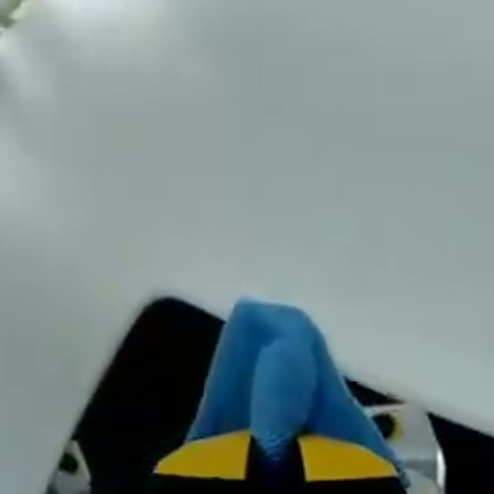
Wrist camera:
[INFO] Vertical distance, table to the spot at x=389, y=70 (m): 0.00
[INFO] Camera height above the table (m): 0.15
